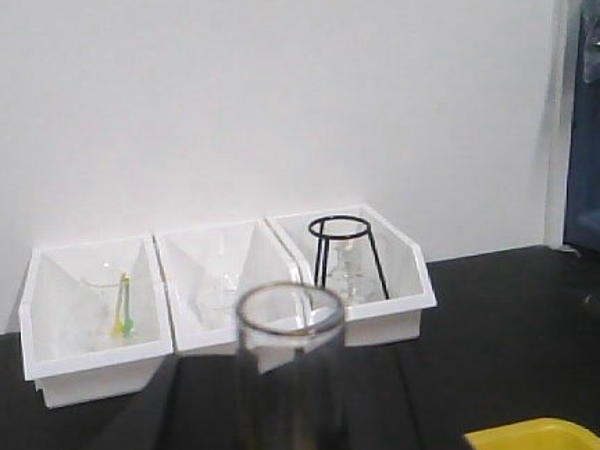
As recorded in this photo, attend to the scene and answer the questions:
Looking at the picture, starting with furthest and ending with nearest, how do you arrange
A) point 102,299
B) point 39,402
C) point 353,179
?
point 353,179
point 102,299
point 39,402

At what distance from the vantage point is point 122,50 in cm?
85.4

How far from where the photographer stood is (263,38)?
0.90 m

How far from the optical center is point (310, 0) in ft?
2.96

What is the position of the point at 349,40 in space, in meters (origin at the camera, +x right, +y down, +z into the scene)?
(0.067, -0.250, 0.935)

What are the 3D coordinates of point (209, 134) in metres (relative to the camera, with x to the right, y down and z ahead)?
(-0.122, -0.122, 0.919)

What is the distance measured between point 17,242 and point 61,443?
1.008 feet

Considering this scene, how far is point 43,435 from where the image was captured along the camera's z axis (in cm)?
70.7

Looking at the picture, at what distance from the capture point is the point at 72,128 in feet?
2.84

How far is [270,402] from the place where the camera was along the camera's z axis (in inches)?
3.70

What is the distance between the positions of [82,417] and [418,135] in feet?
1.96

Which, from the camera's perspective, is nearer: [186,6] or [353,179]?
[186,6]

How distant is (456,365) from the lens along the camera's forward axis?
2.618 feet

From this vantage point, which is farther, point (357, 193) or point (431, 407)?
point (357, 193)

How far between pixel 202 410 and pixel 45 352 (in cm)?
70.6

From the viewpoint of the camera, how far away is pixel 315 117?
95.5cm

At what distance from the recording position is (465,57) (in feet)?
3.25

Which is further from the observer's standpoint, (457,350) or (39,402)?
(457,350)

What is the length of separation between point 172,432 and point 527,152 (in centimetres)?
105.4

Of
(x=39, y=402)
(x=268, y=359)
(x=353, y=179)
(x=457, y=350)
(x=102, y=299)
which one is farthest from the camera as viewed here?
(x=353, y=179)

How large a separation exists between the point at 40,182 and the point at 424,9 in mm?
562

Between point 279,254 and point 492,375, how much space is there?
284 mm

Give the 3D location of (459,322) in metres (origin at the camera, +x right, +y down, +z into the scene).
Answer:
(0.207, 0.127, 0.897)
